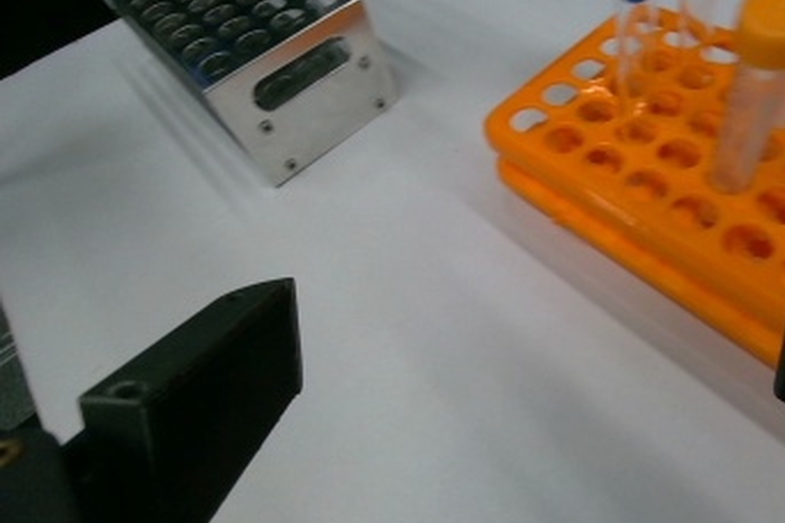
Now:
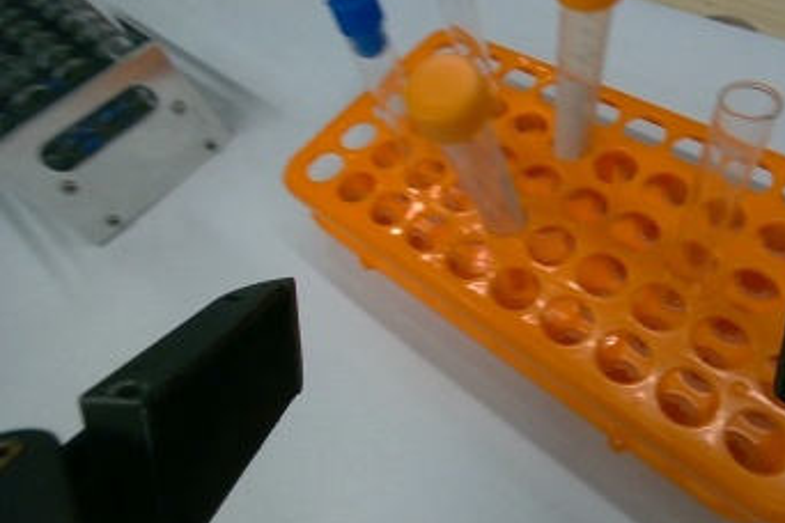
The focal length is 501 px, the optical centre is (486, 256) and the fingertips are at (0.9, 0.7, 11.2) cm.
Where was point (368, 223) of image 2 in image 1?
[573, 174]
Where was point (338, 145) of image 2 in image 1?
[539, 101]
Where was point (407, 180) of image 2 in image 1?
[618, 134]
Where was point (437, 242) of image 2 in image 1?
[649, 196]
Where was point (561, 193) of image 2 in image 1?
out of view
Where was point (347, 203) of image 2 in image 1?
[550, 153]
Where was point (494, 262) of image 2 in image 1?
[719, 219]
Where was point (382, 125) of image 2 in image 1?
[581, 85]
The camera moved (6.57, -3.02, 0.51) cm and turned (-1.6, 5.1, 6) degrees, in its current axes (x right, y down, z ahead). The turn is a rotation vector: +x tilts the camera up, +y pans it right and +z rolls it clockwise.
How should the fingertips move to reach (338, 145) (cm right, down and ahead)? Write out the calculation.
In image 1: (539, 101)
Lens distortion: small
Without the rotation = (539, 101) rotated by (1.6, -5.1, -6) degrees = (477, 84)
Shift in x = 477 - 338 = 139 px
Pixels from centre = 477 - 486 = -9 px
Depth = (focal length * move right - pixels from centre * move ahead) / shift = (501 * 6.57 - (-9) * 0.51) / 139 = (3291.57 - (-4.59)) / 139 = 3296.16 / 139 = 23.7 cm
Right of the camera = (x - centre x) * depth / focal length = (338 - 486) * 23.7 / 501 = -7.0 cm
Down from the camera = (y - centre y) * depth / focal length = (145 - 256) * 23.7 / 501 = -5.3 cm
Offset = (right, down, depth) - fingertips = (-7.0, -5.3, 23.7) - (0.9, 0.7, 11.2) = (-7.9, -6.0, 12.5) cm
Would the fingertips close on that exact spot? no
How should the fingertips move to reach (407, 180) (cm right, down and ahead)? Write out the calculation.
In image 1: (618, 134)
Lens distortion: small
Without the rotation = (618, 134) rotated by (1.6, -5.1, -6) degrees = (558, 111)
Shift in x = 558 - 407 = 151 px
Pixels from centre = 558 - 486 = 72 px
Depth = (focal length * move right - pixels from centre * move ahead) / shift = (501 * 6.57 - 72 * 0.51) / 151 = (3291.57 - 36.72) / 151 = 3254.85 / 151 = 21.6 cm
Right of the camera = (x - centre x) * depth / focal length = (407 - 486) * 21.6 / 501 = -3.4 cm
Down from the camera = (y - centre y) * depth / focal length = (180 - 256) * 21.6 / 501 = -3.3 cm
Offset = (right, down, depth) - fingertips = (-3.4, -3.3, 21.6) - (0.9, 0.7, 11.2) = (-4.3, -4.0, 10.4) cm
Would the fingertips close on that exact spot? no
